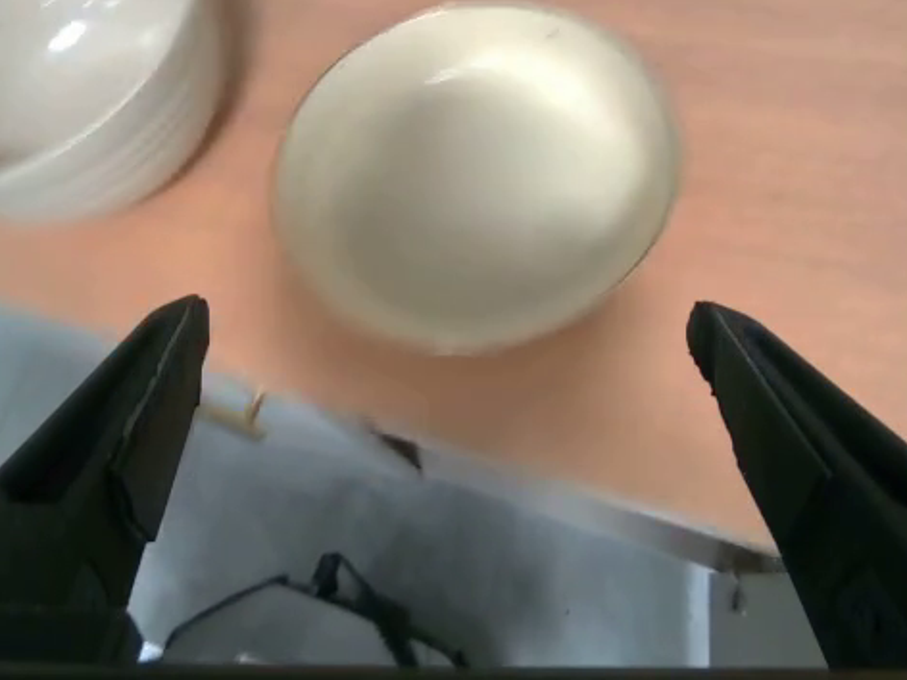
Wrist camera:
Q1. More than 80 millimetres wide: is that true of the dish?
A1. Yes.

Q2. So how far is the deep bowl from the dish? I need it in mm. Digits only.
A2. 201

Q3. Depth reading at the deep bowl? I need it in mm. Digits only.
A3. 268

